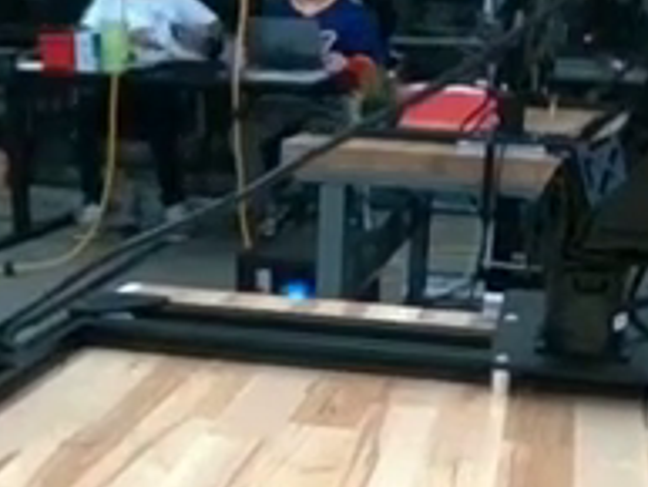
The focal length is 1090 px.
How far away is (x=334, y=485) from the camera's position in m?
0.584

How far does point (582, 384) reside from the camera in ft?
2.463

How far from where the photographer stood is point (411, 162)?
1.602 metres

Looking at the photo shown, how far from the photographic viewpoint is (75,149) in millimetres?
4176

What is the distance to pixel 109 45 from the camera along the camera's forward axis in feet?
12.683

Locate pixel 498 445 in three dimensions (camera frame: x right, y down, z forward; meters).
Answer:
(0.107, 0.124, 0.655)

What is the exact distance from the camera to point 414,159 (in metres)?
1.595

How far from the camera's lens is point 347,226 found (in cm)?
206.3

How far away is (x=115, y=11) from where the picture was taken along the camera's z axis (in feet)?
12.880

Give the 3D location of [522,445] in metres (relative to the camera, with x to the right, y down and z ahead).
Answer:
(0.121, 0.124, 0.656)

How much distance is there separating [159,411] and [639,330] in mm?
349

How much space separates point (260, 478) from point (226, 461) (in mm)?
29

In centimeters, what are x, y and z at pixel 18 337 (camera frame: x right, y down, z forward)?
(-21.4, 6.7, 76.6)

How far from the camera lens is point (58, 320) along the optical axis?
818 millimetres
